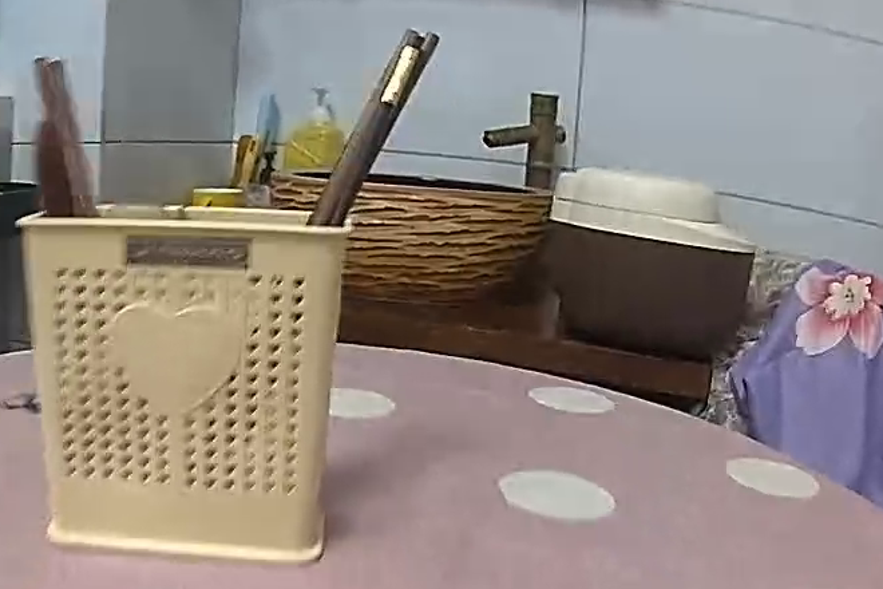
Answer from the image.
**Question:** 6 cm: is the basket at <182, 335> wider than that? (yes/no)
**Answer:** Yes

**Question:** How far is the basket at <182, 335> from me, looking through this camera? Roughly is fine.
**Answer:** 34 cm

